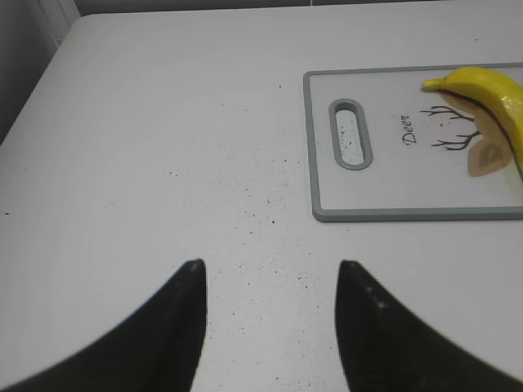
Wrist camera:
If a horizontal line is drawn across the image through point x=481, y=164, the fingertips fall below it.
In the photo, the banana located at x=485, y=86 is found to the right of the gripper.
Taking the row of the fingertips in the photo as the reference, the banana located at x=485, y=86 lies above it.
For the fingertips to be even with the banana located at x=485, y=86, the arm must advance 36 centimeters.
